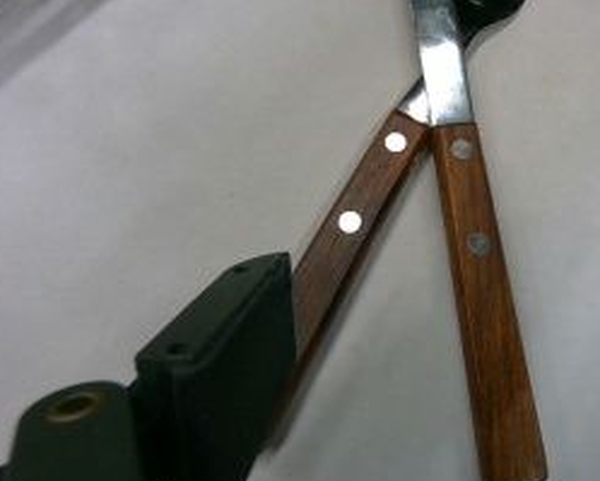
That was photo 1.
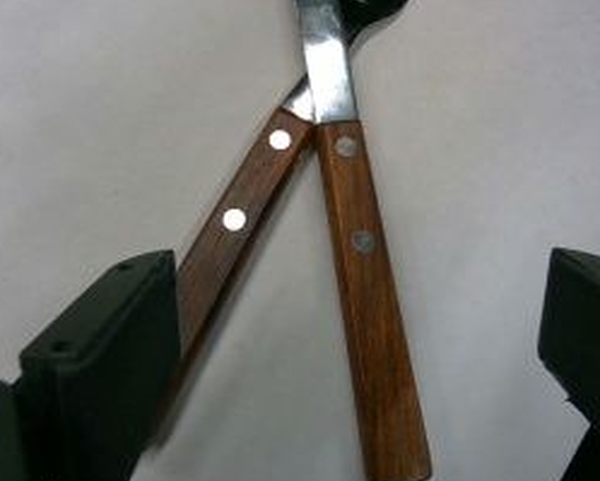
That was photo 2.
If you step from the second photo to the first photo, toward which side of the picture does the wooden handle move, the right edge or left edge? right edge
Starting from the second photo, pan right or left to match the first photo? left
